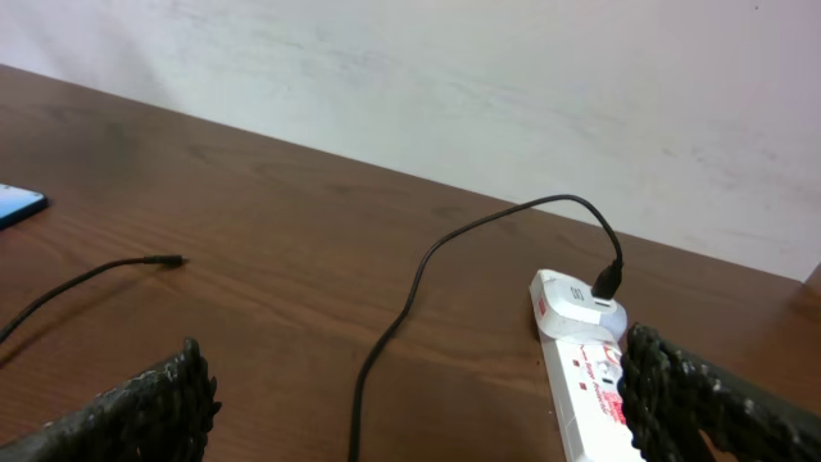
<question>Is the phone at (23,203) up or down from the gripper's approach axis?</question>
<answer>Down.</answer>
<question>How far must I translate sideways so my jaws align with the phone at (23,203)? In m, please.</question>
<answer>0.335 m left.</answer>
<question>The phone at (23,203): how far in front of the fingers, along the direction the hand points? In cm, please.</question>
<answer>26.1 cm.</answer>
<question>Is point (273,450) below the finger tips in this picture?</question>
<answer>Yes.</answer>
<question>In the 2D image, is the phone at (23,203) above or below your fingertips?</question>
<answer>Above.</answer>
